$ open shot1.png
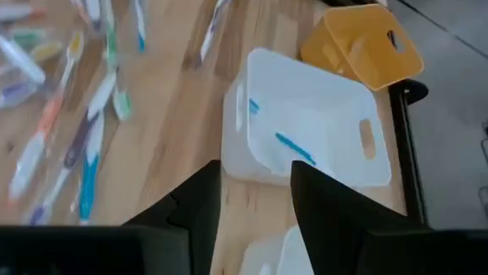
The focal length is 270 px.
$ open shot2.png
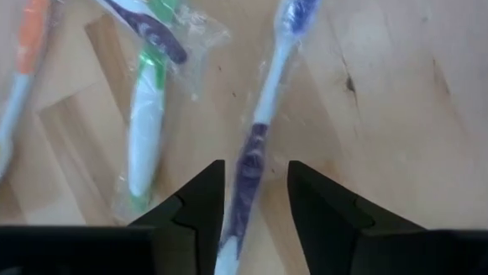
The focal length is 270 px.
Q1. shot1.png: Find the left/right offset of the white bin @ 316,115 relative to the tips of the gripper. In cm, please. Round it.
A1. Right by 12 cm

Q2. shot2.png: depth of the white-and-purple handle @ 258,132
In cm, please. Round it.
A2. 12 cm

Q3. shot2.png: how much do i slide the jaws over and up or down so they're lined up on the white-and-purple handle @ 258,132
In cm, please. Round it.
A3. Right by 0 cm, then up by 1 cm

